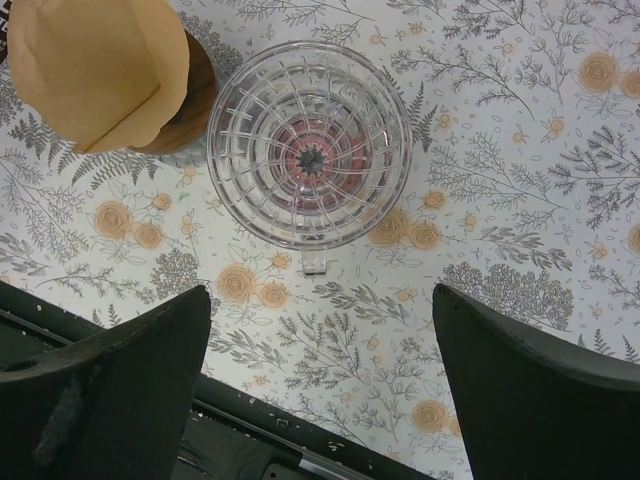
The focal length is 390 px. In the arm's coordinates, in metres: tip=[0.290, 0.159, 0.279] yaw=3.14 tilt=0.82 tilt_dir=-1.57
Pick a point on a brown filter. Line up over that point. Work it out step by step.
Brown filter: pixel (95, 70)
Where the gripper would land: (325, 248)
Error right in the picture ≈ -0.147 m
Error up in the picture ≈ 0.129 m
Picture right, in the arm's axes = (cos(yaw), sin(yaw)) = (cos(3.14), sin(3.14)) = (-1.000, 0.002)
Picture up, in the arm's axes = (-sin(yaw), cos(yaw)) = (-0.002, -1.000)
Move = error right × picture right + error up × picture up = -0.147 × (-1.000, 0.002) + 0.129 × (-0.002, -1.000) = (0.147, -0.129) m
New position = tip + move = (0.290, 0.159) + (0.147, -0.129) = (0.437, 0.030) m
Length of the move = √(0.147² + (-0.129)²) = 0.196 m
Lined up already (within 0.02 m)? 0.196 ≥ 0.02, so no
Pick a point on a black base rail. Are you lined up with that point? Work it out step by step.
Black base rail: pixel (250, 440)
Where the gripper would land: (325, 248)
Error right in the picture ≈ -0.088 m
Error up in the picture ≈ -0.216 m
Picture right, in the arm's axes = (cos(yaw), sin(yaw)) = (cos(3.14), sin(3.14)) = (-1.000, 0.002)
Picture up, in the arm's axes = (-sin(yaw), cos(yaw)) = (-0.002, -1.000)
Move = error right × picture right + error up × picture up = -0.088 × (-1.000, 0.002) + (-0.216) × (-0.002, -1.000) = (0.088, 0.216) m
New position = tip + move = (0.290, 0.159) + (0.088, 0.216) = (0.378, 0.375) m
Length of the move = √(0.088² + 0.216²) = 0.233 m
Lined up (within 0.02 m)? 0.233 ≥ 0.02, so no
